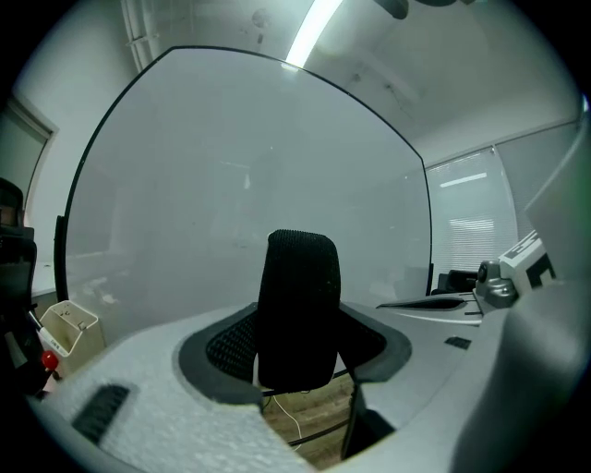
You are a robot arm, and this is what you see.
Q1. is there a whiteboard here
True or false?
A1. true

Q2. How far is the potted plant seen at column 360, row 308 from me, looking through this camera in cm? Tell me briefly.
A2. I don't see a potted plant.

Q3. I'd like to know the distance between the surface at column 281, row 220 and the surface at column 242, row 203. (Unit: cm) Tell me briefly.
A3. It comes to 6.6 centimetres.

